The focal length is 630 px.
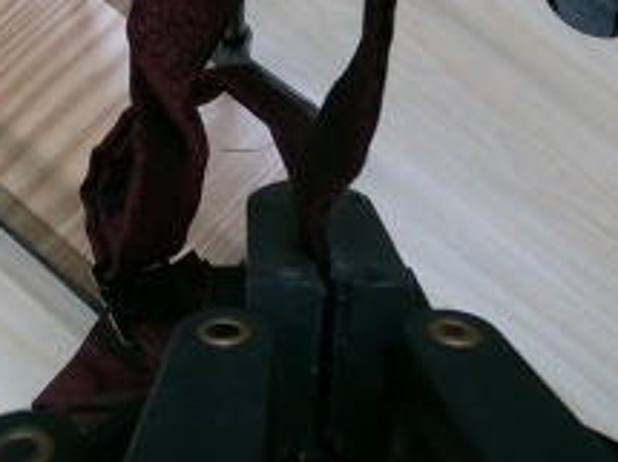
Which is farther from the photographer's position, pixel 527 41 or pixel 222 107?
pixel 527 41

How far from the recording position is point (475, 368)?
69 mm

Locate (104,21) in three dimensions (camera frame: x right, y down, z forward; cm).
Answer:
(-8.0, -8.2, 23.4)

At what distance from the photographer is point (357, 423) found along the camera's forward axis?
8.6 centimetres

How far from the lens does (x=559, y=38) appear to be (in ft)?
0.886

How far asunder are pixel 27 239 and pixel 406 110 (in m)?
0.152

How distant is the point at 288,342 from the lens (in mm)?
84

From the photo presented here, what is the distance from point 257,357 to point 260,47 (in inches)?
7.98

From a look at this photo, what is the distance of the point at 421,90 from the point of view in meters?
0.255

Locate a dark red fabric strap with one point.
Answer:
[173, 67]

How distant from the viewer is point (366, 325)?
0.268ft

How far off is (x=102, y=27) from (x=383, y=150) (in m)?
0.120

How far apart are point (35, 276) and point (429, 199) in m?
0.149

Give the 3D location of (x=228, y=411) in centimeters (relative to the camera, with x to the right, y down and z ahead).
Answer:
(-0.8, 1.7, 6.1)

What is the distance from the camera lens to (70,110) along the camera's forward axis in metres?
0.224

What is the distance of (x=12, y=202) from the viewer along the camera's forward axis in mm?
214

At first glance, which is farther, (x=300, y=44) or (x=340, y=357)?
(x=300, y=44)

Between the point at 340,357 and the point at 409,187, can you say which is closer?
the point at 340,357
